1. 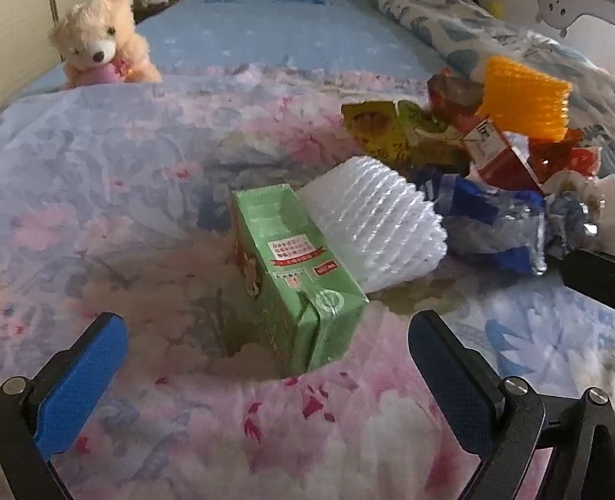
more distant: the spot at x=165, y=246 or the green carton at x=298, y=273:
The spot at x=165, y=246.
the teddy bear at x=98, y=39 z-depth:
0.350 m.
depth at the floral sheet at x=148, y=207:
0.225 m.
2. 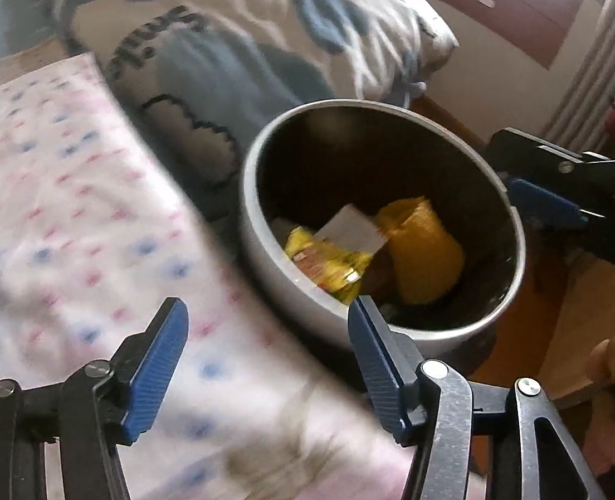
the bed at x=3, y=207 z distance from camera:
0.152 m.
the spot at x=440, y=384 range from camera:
0.073 m.
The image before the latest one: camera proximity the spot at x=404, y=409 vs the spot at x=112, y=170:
The spot at x=404, y=409.
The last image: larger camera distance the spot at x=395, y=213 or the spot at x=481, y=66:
The spot at x=481, y=66.
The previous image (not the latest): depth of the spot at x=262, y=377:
0.152 m.
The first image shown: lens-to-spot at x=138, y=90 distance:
0.367 m.
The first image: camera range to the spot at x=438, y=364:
0.094 m.
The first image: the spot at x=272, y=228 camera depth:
0.157 m.
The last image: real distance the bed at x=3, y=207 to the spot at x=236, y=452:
0.197 m.
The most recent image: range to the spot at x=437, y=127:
0.268 m.
